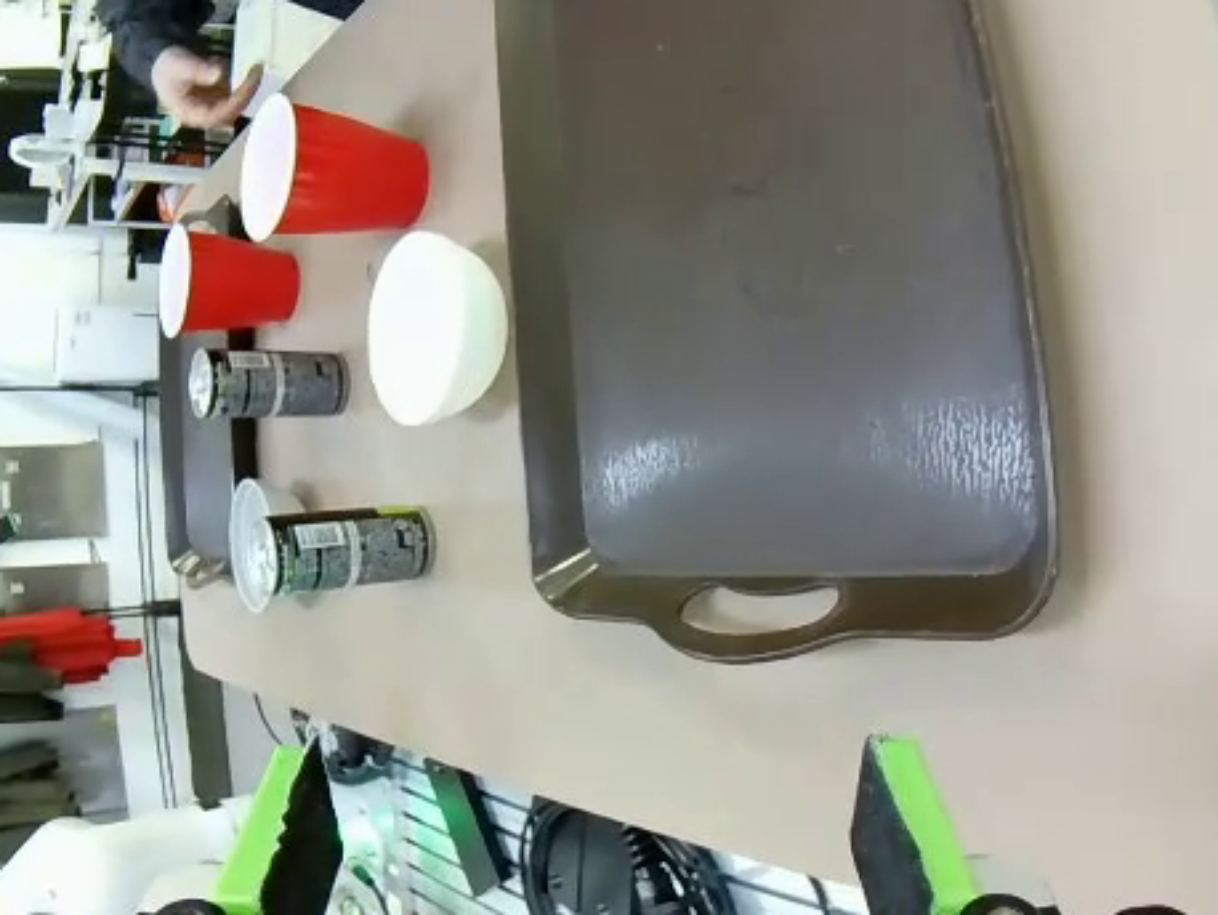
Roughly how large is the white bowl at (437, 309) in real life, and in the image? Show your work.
Real span ≈ 10.4 cm
Edge pixels: (437, 235), (437, 418)
Apparent span = 418 − 235 = 183 px
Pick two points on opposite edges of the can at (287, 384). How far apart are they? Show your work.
Real span ≈ 12.4 cm
Edge pixels: (187, 384), (347, 384)
Apparent span = 347 − 187 = 160 px
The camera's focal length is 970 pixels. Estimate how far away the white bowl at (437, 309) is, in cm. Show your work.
Distance from the camera = focal length × real span / apparent span = 970 × 10.4 / 183 = 55.1 cm
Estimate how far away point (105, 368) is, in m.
3.930
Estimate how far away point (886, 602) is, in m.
0.349
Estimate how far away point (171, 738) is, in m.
4.098
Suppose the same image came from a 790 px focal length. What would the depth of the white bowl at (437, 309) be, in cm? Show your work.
Distance from the camera = focal length × real span / apparent span = 790 × 10.4 / 183 = 44.9 cm
